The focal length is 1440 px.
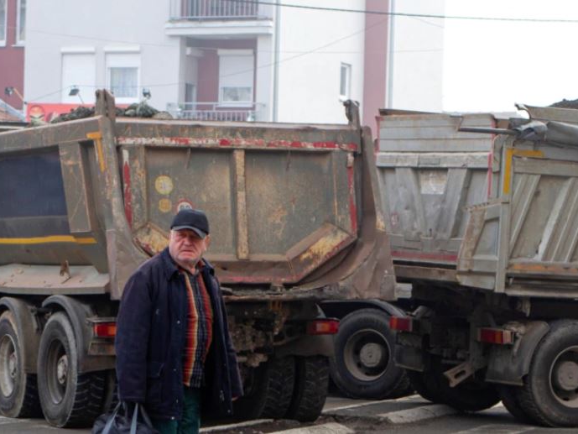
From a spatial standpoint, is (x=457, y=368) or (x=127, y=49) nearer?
(x=457, y=368)

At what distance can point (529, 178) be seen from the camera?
12.6 meters

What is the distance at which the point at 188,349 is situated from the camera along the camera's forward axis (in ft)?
23.4

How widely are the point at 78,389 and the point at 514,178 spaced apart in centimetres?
416

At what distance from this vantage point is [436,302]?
535 inches

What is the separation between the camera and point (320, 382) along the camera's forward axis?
12333mm

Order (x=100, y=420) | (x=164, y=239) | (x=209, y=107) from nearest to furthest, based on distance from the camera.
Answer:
(x=100, y=420) → (x=164, y=239) → (x=209, y=107)

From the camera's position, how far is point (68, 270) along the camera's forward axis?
12.2m

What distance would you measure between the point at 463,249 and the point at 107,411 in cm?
344

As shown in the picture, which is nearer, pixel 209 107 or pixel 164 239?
pixel 164 239

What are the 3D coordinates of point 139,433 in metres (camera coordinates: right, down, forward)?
(-0.71, 1.03, 6.87)

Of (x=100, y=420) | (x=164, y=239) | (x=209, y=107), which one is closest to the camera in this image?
(x=100, y=420)

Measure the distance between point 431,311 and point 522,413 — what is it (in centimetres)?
136

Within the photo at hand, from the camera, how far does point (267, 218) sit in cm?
1188

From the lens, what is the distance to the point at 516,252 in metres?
12.6

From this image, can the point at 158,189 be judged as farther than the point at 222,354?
Yes

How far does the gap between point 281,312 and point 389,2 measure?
107 feet

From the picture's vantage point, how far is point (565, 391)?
41.9ft

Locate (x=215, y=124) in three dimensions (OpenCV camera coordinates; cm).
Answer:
(-60, -75, 1174)

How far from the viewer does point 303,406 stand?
1226cm

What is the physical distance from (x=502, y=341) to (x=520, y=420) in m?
0.99

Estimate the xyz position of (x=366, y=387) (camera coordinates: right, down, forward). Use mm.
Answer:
(785, 1732, 14631)

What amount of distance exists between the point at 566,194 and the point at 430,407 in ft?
9.14
